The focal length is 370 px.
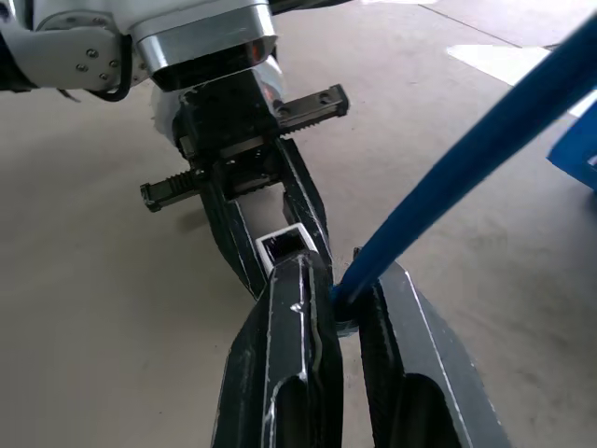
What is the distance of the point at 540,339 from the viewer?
14.2 centimetres

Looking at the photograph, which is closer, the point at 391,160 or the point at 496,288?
the point at 496,288

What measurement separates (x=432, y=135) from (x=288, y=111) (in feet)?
0.344

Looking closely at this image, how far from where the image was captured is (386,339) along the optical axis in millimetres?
64

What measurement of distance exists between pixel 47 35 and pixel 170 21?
10.9cm

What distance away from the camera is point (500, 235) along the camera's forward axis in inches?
6.83

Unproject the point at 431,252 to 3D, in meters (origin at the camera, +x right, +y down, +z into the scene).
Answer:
(0.065, 0.014, 0.173)

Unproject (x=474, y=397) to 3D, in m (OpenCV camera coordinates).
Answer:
(0.028, 0.027, 0.056)

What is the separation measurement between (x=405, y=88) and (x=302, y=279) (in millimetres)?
233

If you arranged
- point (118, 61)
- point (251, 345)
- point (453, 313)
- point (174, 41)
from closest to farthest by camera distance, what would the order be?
point (251, 345), point (174, 41), point (453, 313), point (118, 61)

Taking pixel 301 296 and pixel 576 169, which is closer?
pixel 301 296

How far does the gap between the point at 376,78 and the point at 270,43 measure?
0.171 meters

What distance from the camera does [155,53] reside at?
0.391 ft

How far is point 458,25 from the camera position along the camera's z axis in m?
0.323

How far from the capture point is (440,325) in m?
0.066

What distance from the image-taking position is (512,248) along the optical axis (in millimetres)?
168

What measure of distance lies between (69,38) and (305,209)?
149 mm

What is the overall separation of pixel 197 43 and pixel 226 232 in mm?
73

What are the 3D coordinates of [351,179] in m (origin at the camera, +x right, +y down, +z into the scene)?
(0.033, -0.026, 0.213)

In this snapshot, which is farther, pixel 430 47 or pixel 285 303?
pixel 430 47

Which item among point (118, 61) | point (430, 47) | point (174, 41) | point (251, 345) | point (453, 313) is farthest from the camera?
point (430, 47)

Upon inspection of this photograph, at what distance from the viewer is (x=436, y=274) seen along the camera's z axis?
0.166m

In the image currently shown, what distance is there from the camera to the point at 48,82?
0.206 metres
